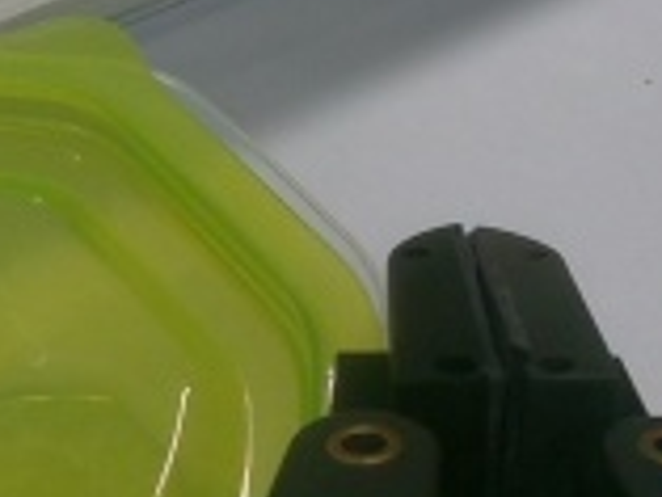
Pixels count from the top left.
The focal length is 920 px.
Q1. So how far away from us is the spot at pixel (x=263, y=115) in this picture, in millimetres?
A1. That's 199 mm.

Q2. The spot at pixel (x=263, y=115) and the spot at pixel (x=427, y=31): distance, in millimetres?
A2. The distance is about 46 mm.

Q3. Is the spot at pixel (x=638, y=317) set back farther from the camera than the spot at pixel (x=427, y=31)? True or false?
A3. False.

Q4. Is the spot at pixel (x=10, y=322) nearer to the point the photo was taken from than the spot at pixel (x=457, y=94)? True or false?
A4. True.

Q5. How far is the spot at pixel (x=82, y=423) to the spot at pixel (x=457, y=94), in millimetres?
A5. Approximately 106 mm.

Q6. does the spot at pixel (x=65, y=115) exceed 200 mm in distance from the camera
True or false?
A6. False.

